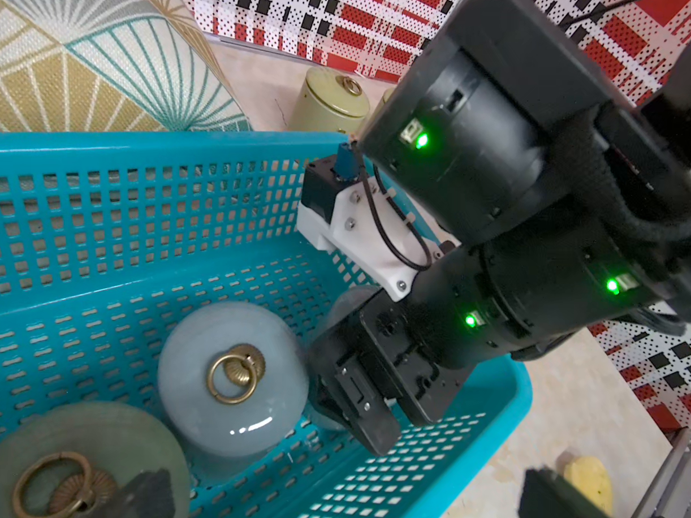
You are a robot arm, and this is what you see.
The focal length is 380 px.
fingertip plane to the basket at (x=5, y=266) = 14.1 cm
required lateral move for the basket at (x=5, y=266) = left
